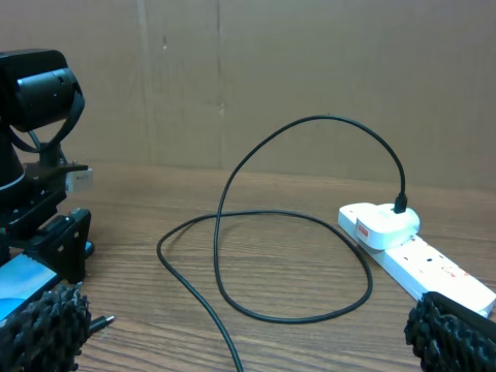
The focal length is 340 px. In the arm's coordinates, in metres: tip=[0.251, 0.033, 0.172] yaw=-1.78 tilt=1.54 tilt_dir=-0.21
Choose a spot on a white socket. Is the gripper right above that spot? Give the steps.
White socket: at (425, 259)
Spot straight below the gripper: below the picture
Error right in the picture ≈ 0.182 m
Error up in the picture ≈ 0.220 m
Picture right, in the arm's axes = (cos(yaw), sin(yaw)) = (cos(-1.78), sin(-1.78)) = (-0.208, -0.978)
Picture up, in the arm's axes = (-sin(yaw), cos(yaw)) = (0.978, -0.208)
Move = error right × picture right + error up × picture up = 0.182 × (-0.208, -0.978) + 0.220 × (0.978, -0.208) = (0.177, -0.224) m
Goal = tip + move = (0.251, 0.033) + (0.177, -0.224) = (0.428, -0.191) m
Distance to move = √(0.177² + (-0.224)²) = 0.285 m
Lined up (within 0.02 m)? 0.285 ≥ 0.02, so no
